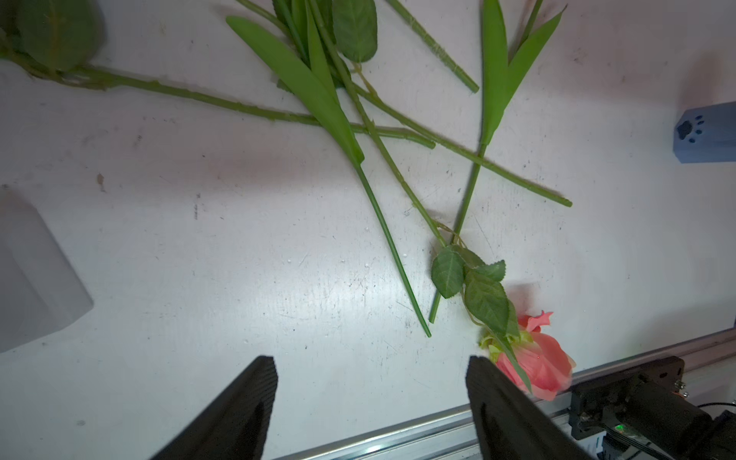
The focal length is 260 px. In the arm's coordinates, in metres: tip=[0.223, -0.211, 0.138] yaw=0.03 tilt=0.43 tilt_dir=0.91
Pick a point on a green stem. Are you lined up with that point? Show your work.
Green stem: at (412, 20)
Spot straight below the gripper: (326, 268)
Gap right in the image ≈ 0.070 m
Gap up in the image ≈ 0.183 m
Image right, in the arm's axes = (cos(yaw), sin(yaw)) = (cos(0.03), sin(0.03)) = (1.000, 0.030)
Image up, in the arm's axes = (-sin(yaw), cos(yaw)) = (-0.030, 1.000)
Move = gap right × image right + gap up × image up = 0.070 × (1.000, 0.030) + 0.183 × (-0.030, 1.000) = (0.065, 0.185) m
New position = tip + move = (0.223, -0.211) + (0.065, 0.185) = (0.288, -0.026) m
Length of the move = √(0.065² + 0.185²) = 0.196 m
Lined up (within 0.02 m)? 0.196 ≥ 0.02, so no
